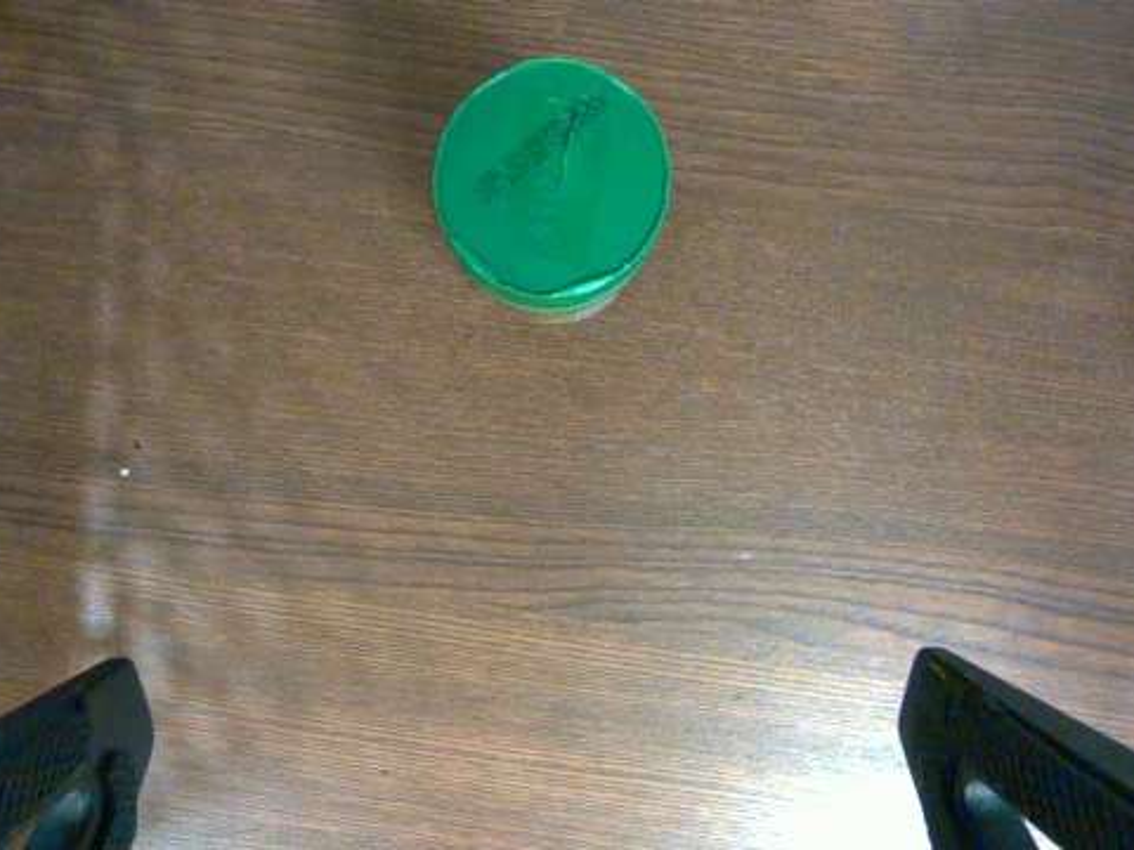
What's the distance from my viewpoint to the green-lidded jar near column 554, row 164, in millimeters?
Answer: 210 mm
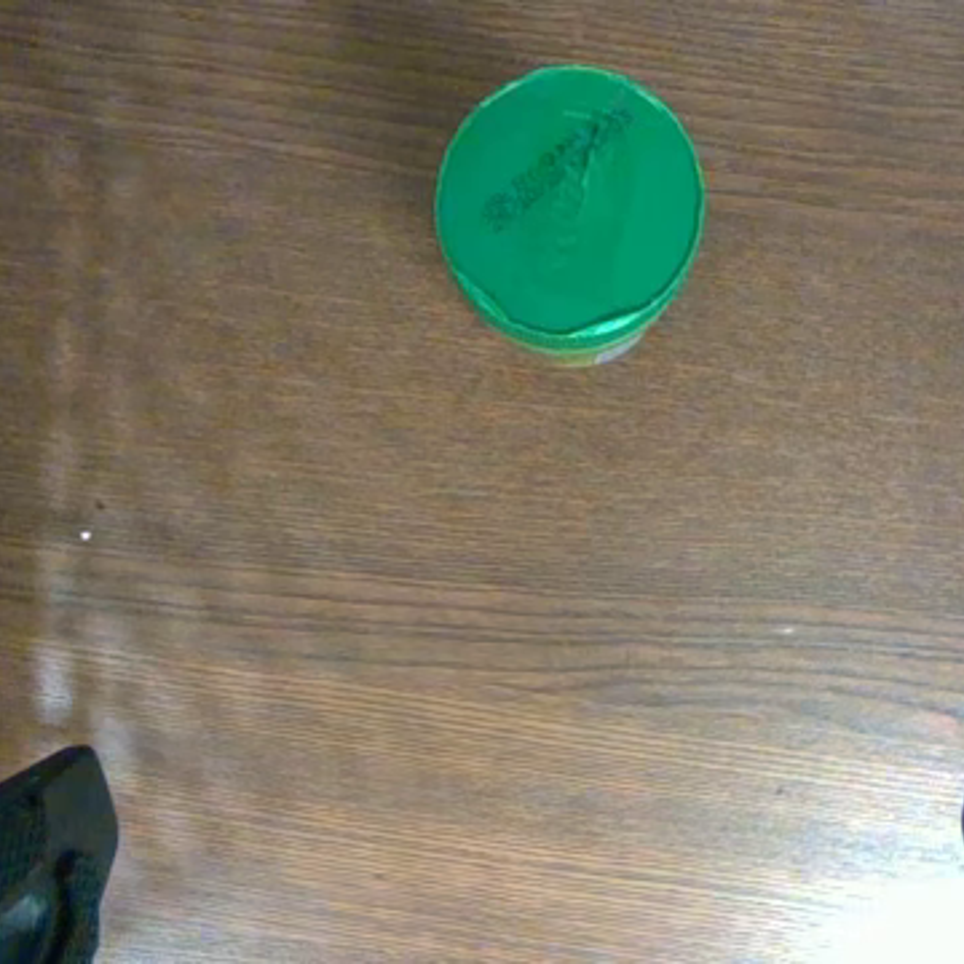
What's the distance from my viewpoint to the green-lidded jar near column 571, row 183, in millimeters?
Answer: 210 mm
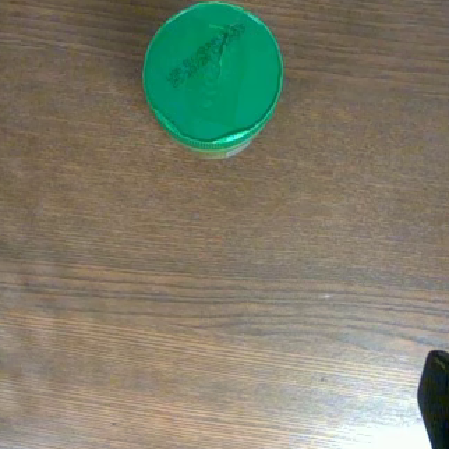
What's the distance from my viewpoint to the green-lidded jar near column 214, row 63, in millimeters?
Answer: 210 mm
